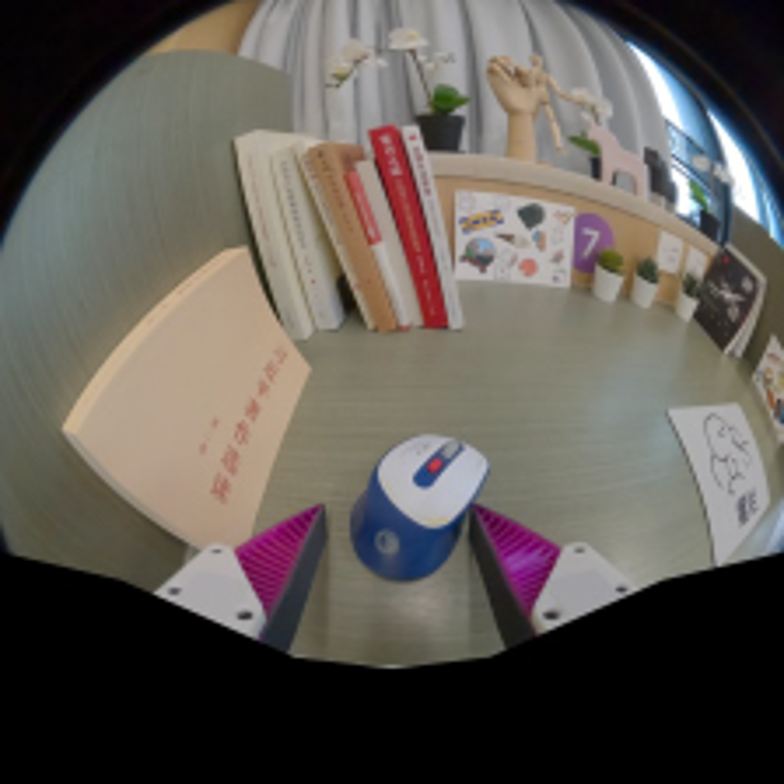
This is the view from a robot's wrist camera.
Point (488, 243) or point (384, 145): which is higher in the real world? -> point (384, 145)
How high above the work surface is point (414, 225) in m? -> 0.129 meters
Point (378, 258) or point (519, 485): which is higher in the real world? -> point (378, 258)
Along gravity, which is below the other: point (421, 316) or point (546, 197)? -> point (421, 316)
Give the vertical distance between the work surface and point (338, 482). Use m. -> 0.000 meters
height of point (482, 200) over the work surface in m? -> 0.135 meters
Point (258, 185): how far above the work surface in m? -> 0.198 meters
